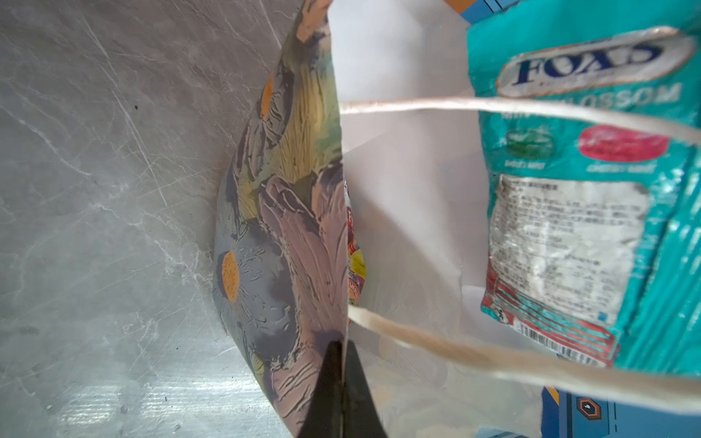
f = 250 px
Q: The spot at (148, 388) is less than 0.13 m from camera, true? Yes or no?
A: no
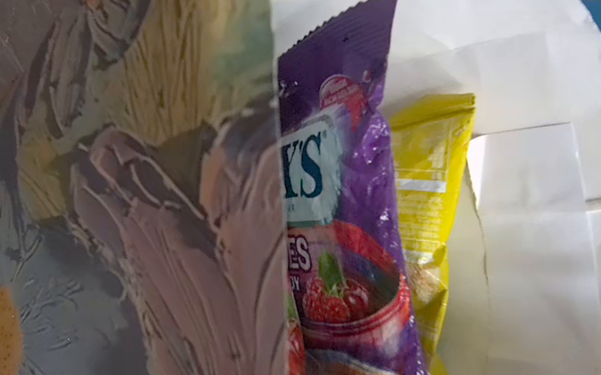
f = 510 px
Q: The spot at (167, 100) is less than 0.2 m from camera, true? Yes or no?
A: yes
